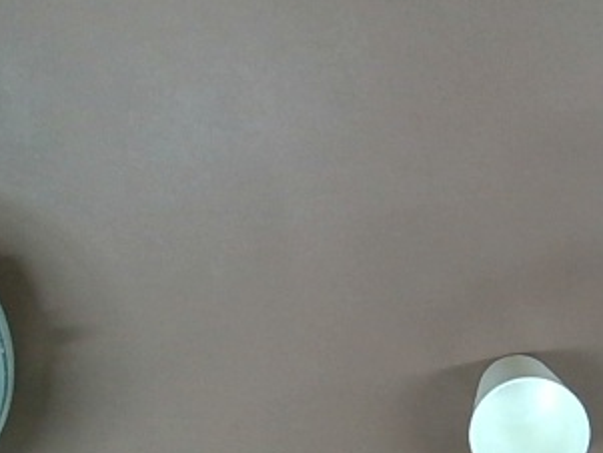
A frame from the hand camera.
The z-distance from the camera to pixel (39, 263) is 61.2 cm.
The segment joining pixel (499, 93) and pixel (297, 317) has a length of 22.0 cm.
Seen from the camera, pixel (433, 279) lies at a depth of 56.0 cm.
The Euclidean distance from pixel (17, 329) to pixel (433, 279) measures 31.6 cm.
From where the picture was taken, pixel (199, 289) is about 59.3 cm away.
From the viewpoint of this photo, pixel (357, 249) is 56.7 cm away.
